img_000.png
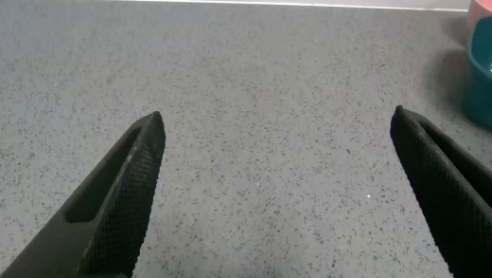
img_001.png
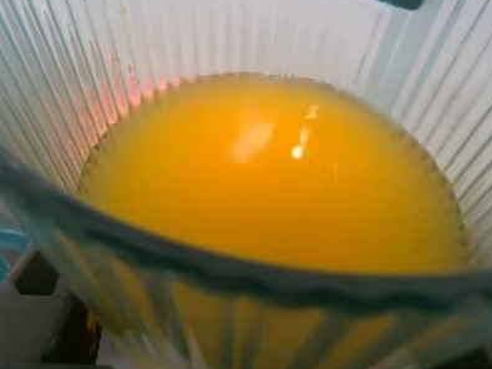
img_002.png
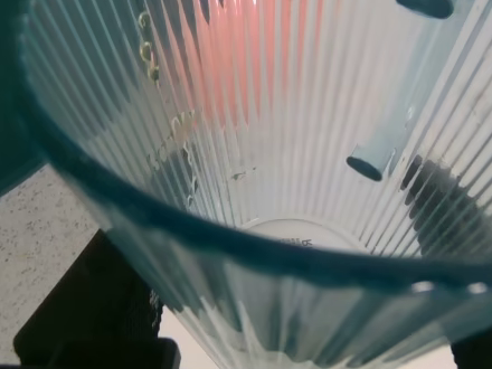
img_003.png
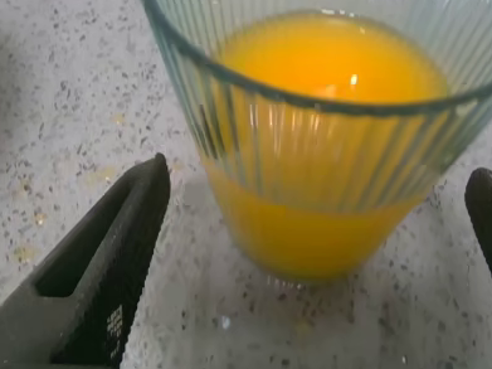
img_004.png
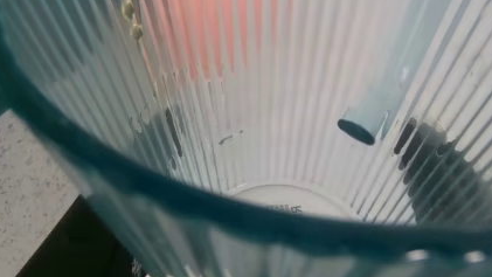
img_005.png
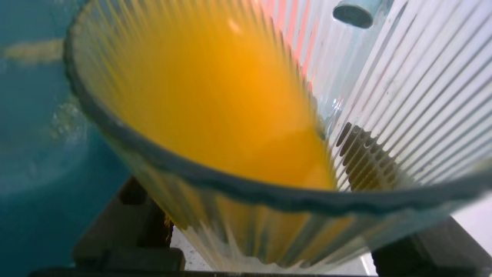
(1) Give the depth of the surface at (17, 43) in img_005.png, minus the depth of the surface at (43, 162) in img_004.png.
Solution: -5.0 inches
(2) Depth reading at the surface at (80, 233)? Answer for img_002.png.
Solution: 12.6 inches
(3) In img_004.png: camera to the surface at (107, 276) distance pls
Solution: 2.9 inches
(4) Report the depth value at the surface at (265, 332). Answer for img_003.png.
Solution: 5.8 inches
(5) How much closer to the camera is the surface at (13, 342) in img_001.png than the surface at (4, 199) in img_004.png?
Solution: 7.8 inches
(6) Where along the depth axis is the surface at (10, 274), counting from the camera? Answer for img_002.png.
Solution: 10.4 inches
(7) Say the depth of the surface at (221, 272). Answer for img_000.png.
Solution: 10.0 inches
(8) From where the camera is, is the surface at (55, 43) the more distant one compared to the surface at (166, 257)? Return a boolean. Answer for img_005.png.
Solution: true
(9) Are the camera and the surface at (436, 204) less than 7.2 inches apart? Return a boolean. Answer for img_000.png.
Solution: true
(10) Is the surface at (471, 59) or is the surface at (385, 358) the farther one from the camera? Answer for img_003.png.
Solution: the surface at (385, 358)
